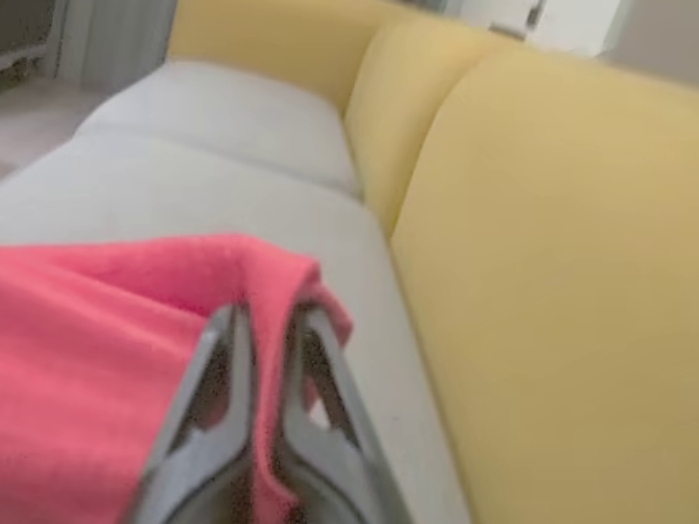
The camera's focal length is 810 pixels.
What's the camera depth reading for the spot at pixel (272, 131)? Use m.
around 1.73 metres
Find the distance between the spot at pixel (698, 172) and the camera. Use m.
around 0.60 metres
How far is the spot at pixel (505, 206) located from the spot at pixel (698, 172)? Use m.
around 0.30 metres
